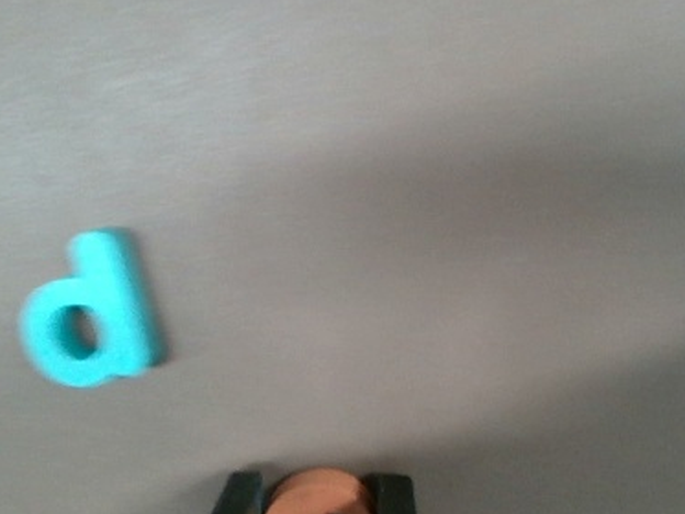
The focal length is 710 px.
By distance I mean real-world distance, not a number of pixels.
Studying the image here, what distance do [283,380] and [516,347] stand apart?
0.05 m

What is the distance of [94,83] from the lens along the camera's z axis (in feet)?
0.50

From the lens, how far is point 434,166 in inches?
5.85

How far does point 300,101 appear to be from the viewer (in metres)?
0.15

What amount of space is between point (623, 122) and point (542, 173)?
19mm

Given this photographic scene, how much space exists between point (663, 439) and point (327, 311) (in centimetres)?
7.9

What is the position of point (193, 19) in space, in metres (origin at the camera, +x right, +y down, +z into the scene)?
(-0.031, -0.049, 0.149)

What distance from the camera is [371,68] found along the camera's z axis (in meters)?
0.15

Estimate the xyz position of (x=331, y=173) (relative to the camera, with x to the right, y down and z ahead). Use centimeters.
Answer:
(-0.2, -1.8, 15.1)

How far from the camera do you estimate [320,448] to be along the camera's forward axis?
0.16m

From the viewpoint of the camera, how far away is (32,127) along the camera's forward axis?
0.16 m

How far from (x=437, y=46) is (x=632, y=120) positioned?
4.3 centimetres

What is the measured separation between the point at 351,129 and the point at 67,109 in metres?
0.06

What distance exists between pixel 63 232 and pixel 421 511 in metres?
0.10

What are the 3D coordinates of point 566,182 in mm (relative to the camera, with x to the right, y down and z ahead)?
(47, -15, 146)

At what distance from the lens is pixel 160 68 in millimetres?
151

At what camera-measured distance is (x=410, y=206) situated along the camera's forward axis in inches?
5.92

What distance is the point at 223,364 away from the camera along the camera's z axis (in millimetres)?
160
